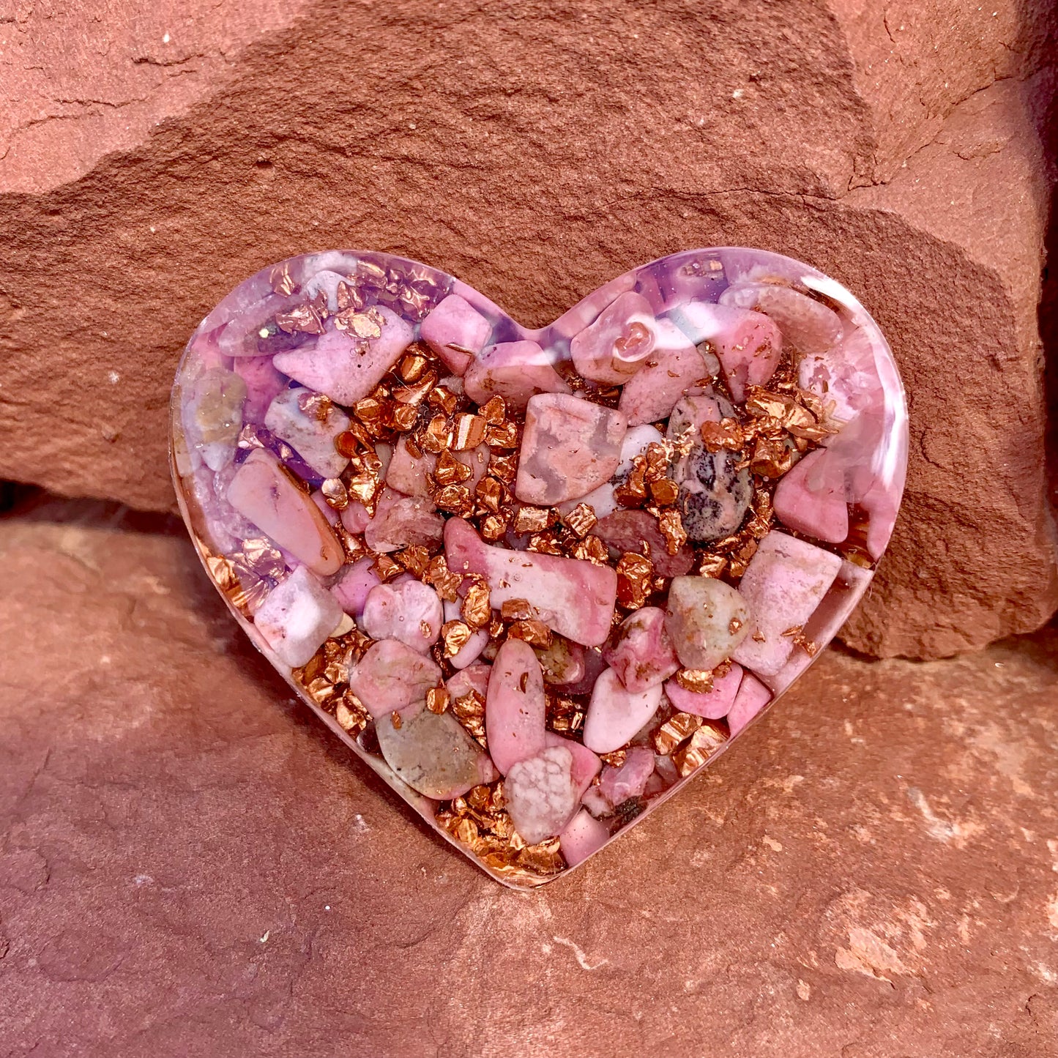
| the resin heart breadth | 7.9 centimeters. |
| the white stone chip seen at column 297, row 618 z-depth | 16.2 centimeters. |
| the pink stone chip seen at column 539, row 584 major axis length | 2.1 centimeters. |
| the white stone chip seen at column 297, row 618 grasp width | 0.9 centimeters. |
